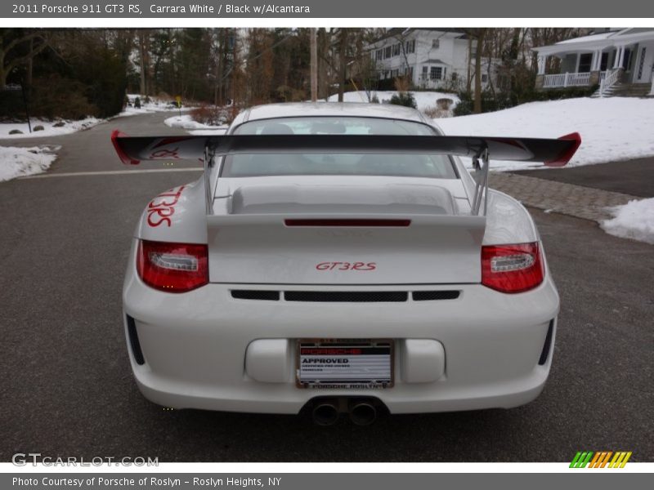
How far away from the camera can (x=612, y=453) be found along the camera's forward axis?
2344 millimetres

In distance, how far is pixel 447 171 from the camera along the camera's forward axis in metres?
2.88

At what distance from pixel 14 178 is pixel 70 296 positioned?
8.27 meters

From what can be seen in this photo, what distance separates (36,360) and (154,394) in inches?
55.7

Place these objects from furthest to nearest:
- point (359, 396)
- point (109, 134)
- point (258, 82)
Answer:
point (258, 82), point (109, 134), point (359, 396)

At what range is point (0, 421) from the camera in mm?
2514

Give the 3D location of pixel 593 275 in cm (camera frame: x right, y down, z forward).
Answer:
(243, 28, 484)

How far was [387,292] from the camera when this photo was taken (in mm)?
2037

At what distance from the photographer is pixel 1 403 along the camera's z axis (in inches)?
105

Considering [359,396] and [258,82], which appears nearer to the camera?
[359,396]

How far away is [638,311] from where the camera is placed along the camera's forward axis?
400 centimetres

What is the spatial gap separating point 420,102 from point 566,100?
56.3 ft

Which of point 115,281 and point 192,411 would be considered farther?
point 115,281

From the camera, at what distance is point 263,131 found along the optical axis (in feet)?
10.7

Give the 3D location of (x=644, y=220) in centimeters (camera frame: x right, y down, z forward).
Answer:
(392, -31, 655)

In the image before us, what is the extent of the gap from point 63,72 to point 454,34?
127 feet

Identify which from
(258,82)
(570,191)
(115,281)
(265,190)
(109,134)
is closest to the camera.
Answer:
(265,190)

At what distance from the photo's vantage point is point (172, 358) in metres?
2.07

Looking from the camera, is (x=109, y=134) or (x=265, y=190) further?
(x=109, y=134)

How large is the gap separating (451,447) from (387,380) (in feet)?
1.94

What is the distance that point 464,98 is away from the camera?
109 ft

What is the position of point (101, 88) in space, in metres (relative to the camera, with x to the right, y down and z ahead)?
(-15.71, -10.92, 37.06)

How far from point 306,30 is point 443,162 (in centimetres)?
4566
